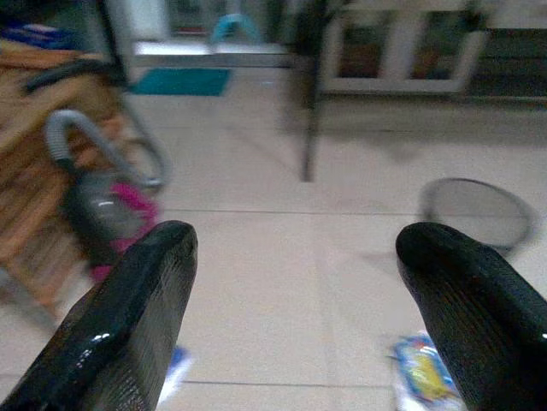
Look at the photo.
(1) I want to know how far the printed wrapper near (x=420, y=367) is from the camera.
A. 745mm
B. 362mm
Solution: A
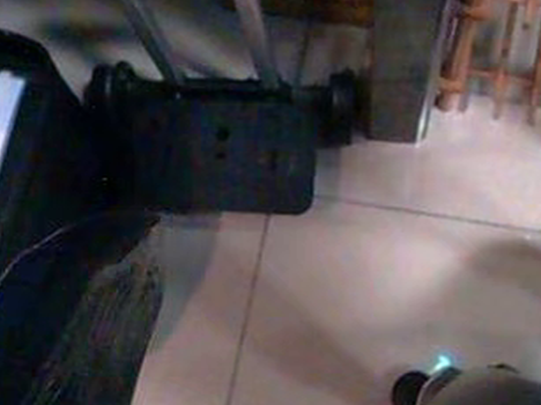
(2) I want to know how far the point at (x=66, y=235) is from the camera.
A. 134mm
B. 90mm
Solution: B
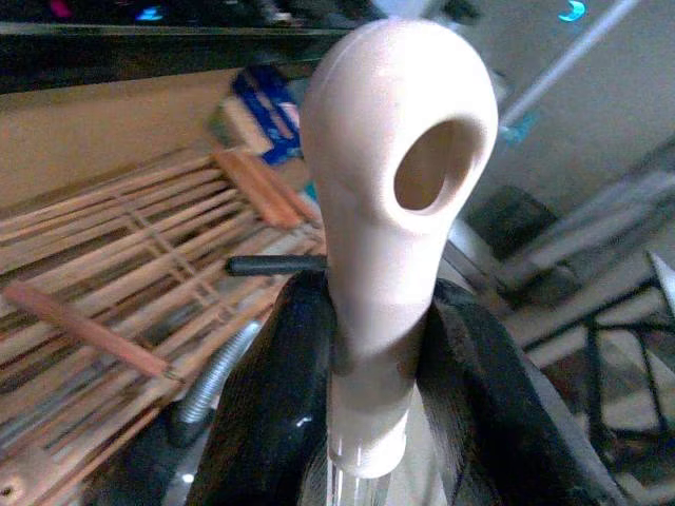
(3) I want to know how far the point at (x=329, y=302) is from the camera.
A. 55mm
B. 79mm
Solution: B
